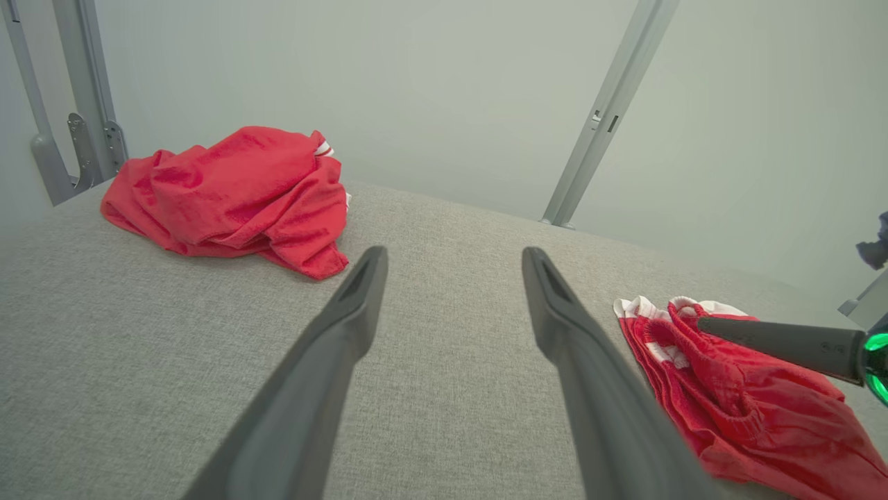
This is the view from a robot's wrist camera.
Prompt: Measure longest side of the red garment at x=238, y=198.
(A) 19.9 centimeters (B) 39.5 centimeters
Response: (A) 19.9 centimeters

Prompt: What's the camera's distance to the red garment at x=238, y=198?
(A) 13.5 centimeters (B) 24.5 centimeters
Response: (B) 24.5 centimeters

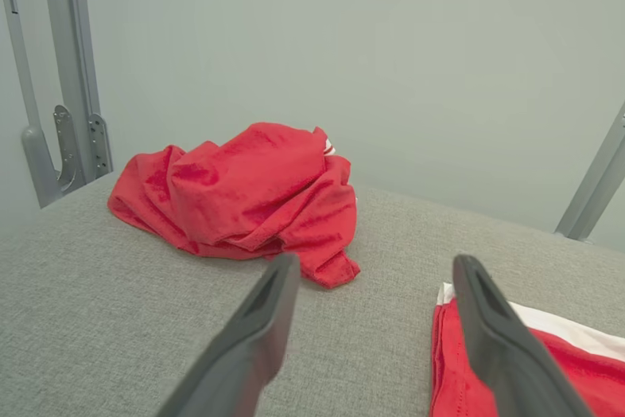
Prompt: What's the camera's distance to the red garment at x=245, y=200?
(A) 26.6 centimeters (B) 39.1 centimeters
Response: (A) 26.6 centimeters

